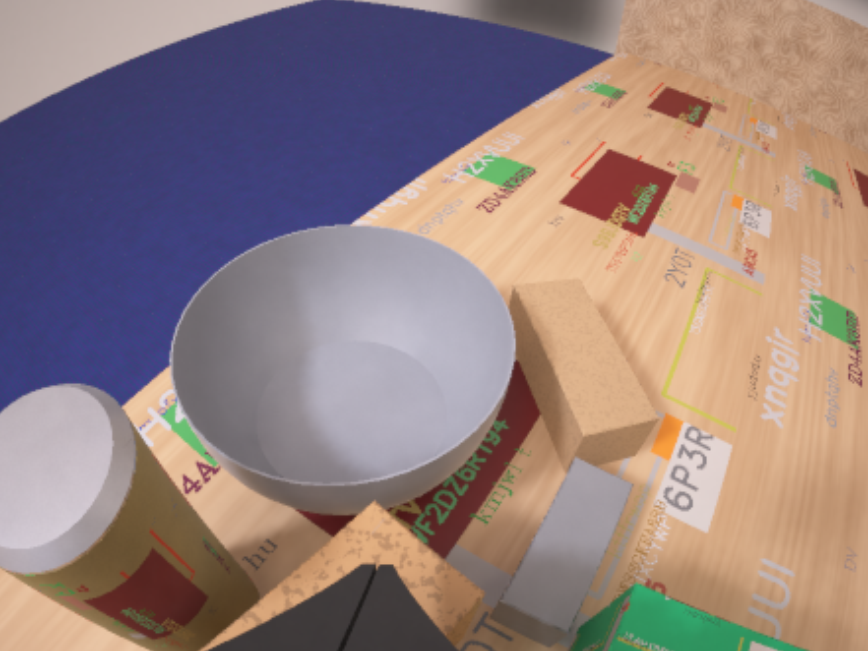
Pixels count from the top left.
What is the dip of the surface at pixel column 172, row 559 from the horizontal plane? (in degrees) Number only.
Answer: 90
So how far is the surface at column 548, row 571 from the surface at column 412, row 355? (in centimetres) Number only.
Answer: 14.6
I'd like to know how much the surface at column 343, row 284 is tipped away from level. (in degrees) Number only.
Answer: 68
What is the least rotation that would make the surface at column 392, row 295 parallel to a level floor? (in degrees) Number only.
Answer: 64
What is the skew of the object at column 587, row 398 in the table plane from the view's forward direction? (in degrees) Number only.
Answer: 15
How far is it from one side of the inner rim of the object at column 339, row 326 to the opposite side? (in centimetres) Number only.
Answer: 14.8
